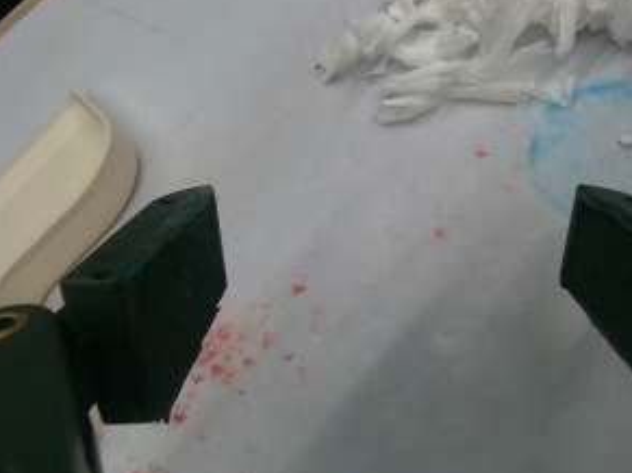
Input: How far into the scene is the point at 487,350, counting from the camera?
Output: 0.113 meters
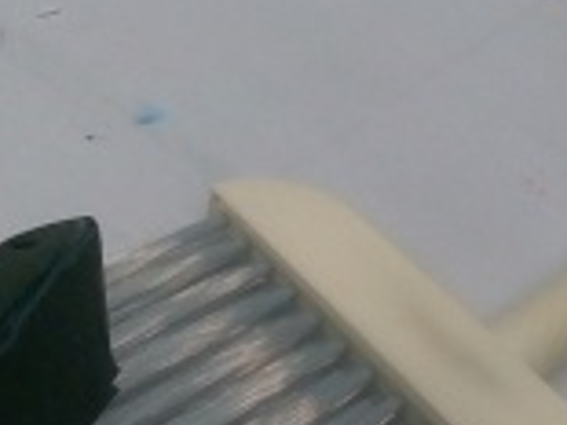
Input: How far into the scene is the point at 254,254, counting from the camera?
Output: 0.224 meters
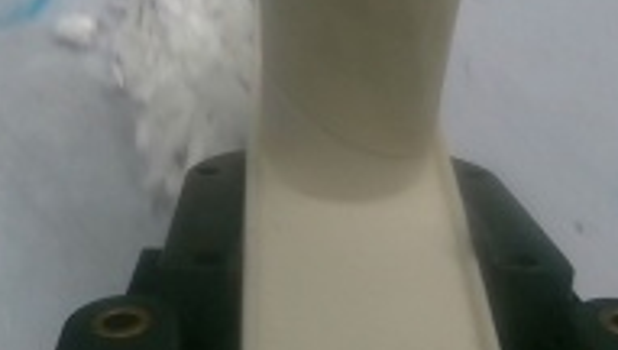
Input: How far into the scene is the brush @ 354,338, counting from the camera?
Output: 0.076 meters
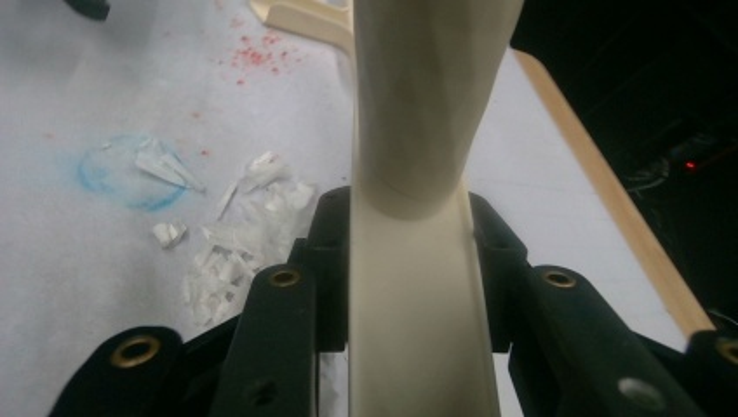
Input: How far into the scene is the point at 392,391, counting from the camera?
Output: 0.065 meters
